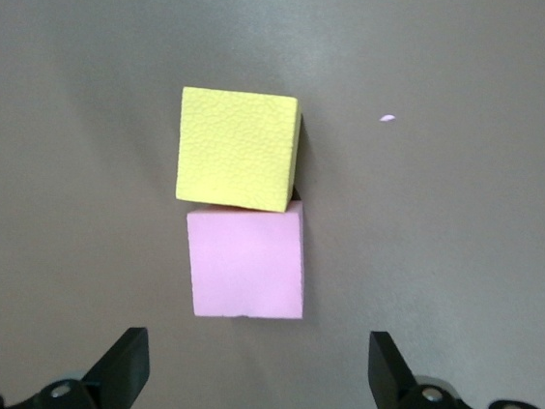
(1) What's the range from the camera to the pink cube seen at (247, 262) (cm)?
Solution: About 20.8 centimeters
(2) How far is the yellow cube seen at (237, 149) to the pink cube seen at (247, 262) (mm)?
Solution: About 62 millimeters
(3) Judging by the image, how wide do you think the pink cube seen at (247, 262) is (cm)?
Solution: About 6.3 centimeters
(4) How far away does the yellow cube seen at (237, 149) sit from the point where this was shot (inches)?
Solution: About 7.8 inches
